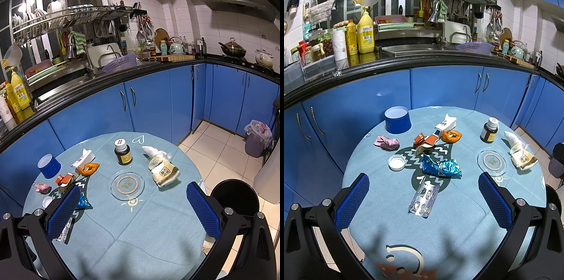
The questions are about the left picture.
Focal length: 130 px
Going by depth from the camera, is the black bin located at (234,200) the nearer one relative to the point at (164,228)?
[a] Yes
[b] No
b
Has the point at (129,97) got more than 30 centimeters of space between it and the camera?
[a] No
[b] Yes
b
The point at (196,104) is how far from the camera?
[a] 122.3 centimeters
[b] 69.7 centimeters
a
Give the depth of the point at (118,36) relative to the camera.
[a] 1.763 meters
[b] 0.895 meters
b
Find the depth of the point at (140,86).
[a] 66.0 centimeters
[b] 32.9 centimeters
a
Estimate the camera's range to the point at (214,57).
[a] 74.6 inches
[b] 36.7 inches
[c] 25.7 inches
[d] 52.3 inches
d
